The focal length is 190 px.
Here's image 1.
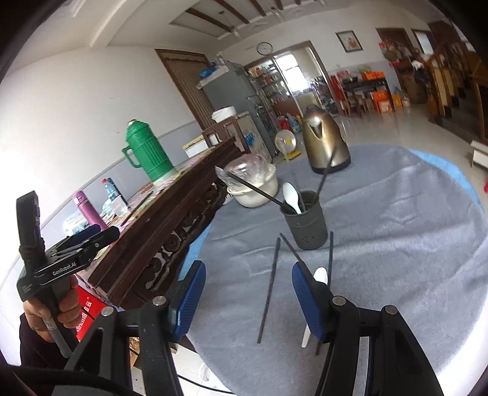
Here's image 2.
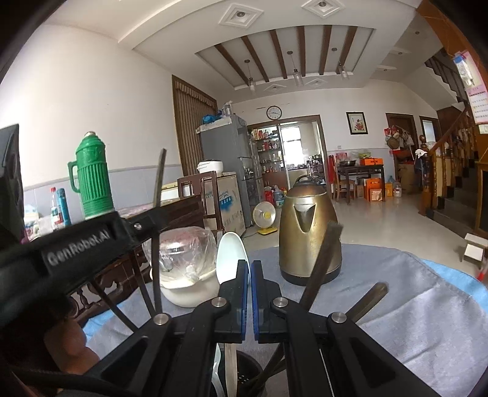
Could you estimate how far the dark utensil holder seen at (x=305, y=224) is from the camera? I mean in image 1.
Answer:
0.332 m
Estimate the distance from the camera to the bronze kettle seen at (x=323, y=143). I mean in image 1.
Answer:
0.523 m
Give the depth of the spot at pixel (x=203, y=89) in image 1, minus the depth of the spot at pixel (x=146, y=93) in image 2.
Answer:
0.944 m
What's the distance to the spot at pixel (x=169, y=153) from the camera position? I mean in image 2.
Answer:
2.084 m
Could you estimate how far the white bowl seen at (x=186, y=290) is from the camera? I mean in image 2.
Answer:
0.318 m
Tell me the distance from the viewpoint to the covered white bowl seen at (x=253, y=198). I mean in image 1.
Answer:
0.588 m
